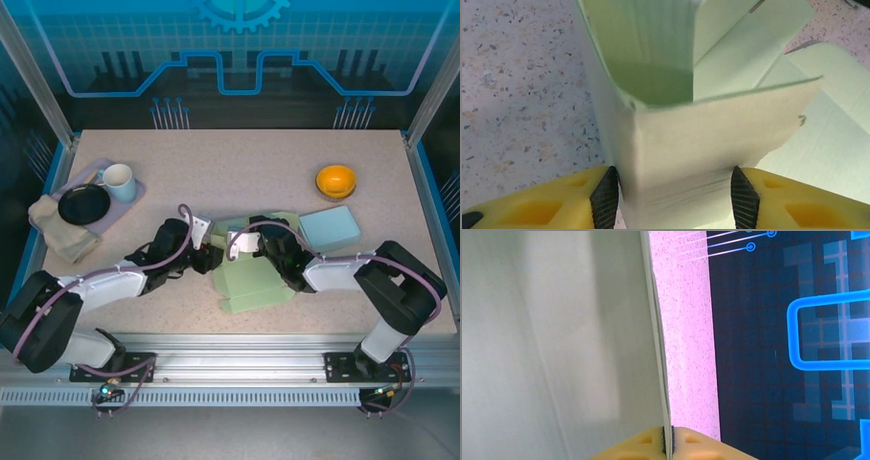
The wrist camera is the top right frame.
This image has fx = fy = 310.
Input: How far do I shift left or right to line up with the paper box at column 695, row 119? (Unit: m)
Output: 0.004m right
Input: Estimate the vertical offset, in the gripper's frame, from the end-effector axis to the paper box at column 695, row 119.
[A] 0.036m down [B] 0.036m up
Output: B
